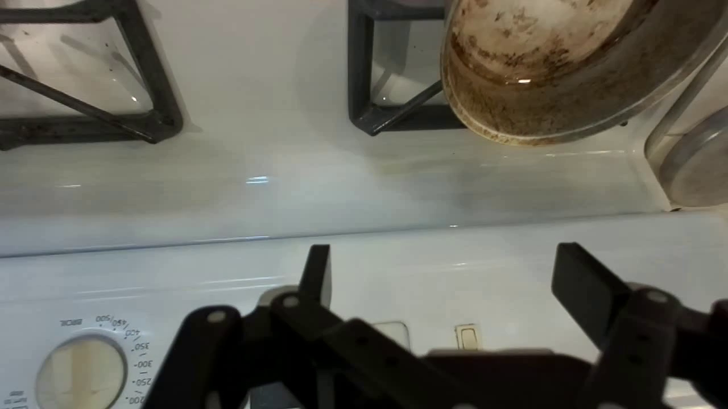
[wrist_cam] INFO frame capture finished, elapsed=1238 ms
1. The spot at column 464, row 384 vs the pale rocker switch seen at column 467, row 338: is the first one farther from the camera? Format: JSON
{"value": false}
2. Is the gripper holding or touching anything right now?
No, the gripper's jaws are open and don't appear to be holding anything.
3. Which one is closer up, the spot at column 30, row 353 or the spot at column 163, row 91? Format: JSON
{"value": "spot at column 30, row 353"}
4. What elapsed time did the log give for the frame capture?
1238 ms
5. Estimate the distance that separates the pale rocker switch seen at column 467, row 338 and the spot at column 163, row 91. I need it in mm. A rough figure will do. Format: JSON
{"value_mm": 294}
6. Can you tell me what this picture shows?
A black robot gripper is over the front of a white stove with dark burner grates, a control knob and a worn, stained metal pan.
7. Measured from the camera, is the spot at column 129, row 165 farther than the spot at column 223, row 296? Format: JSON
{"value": true}
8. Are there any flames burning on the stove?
No, no flames are visible on the stove.
